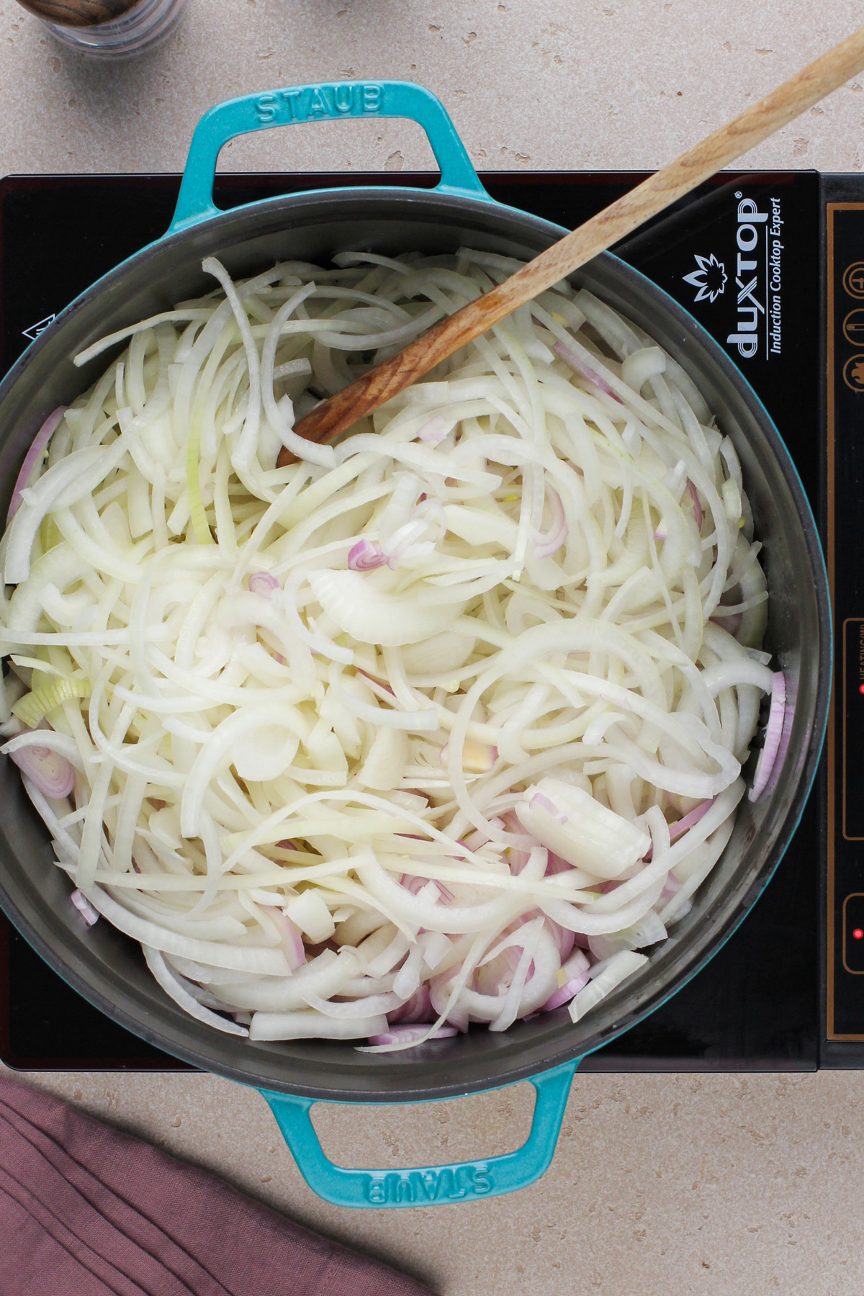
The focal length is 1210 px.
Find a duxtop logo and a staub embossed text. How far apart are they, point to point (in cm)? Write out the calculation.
Duxtop logo: at (747, 279), depth: about 40.8 cm
Staub embossed text: at (319, 103), depth: about 34.7 cm
Difference across the image: about 14.2 cm
Depth difference = 40.8 - 34.7 = 6.1 cm
Total distance = sqrt(difference across the image^2 + depth difference^2) = sqrt(14.2^2 + 6.1^2) = 15.5 cm
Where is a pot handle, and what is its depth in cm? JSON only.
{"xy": [320, 111], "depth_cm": 34.8}
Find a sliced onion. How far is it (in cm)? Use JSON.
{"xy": [771, 736], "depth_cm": 37.5}
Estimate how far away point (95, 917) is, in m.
0.379
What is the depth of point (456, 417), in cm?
37.7
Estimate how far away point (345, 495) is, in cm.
38.3
